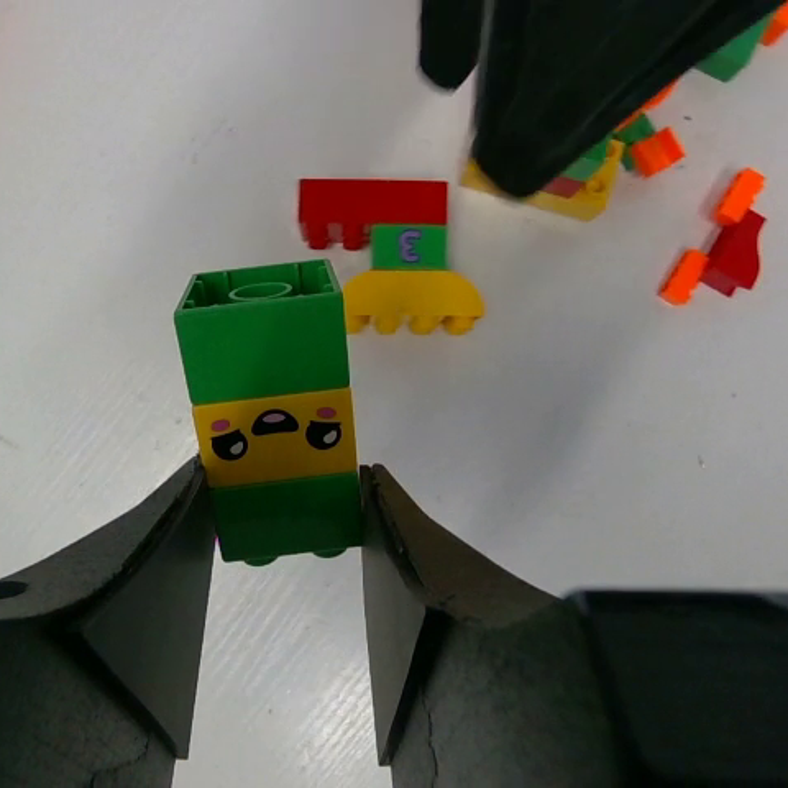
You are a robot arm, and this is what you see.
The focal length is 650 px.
the green brick at x=260, y=329_width:
31 millimeters
camera-to-green brick at x=260, y=329 distance:
120 millimeters
